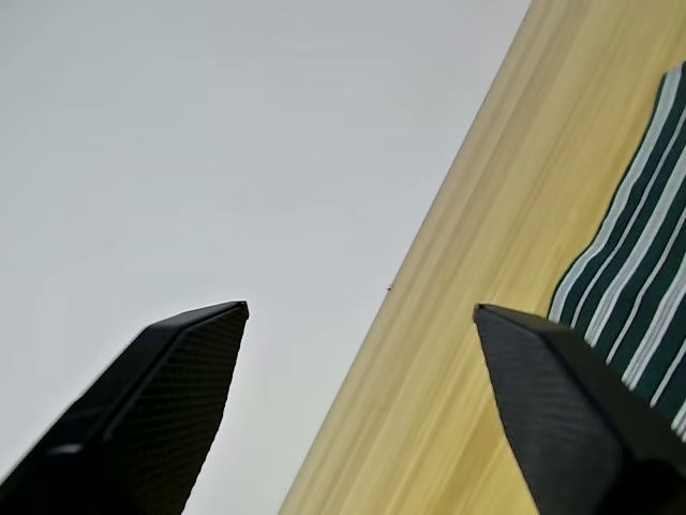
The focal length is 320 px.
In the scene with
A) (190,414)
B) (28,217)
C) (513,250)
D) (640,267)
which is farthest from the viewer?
(28,217)

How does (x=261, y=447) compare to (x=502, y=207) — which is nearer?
(x=502, y=207)

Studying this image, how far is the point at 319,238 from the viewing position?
71.2cm

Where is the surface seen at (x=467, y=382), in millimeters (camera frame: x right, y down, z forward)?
(123, 106, 332)

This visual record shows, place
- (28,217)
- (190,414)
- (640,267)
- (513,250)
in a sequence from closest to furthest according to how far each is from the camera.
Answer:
1. (190,414)
2. (640,267)
3. (513,250)
4. (28,217)

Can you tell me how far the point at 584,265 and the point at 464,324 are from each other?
0.151 m

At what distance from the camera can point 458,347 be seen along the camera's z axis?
0.381m

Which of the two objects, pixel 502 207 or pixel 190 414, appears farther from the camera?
pixel 502 207

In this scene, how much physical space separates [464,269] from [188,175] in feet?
1.851

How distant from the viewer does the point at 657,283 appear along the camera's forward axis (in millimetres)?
200

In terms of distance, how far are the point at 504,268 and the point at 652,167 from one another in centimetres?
15.3

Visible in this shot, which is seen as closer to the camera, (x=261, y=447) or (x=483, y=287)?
(x=483, y=287)

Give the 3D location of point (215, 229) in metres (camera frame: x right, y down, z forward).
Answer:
(-0.275, -0.104, 0.678)

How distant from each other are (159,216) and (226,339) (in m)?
0.690

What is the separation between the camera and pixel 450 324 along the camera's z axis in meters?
0.420

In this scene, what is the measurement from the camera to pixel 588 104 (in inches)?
14.39

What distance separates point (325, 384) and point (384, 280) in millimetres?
277

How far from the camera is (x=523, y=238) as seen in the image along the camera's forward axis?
362mm

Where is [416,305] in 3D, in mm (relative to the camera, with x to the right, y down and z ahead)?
(118, 46, 554)

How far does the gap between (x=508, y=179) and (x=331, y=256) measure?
0.380 meters

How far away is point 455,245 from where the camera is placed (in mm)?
528

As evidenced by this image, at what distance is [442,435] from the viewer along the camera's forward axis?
13.07 inches

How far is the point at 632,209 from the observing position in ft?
0.797
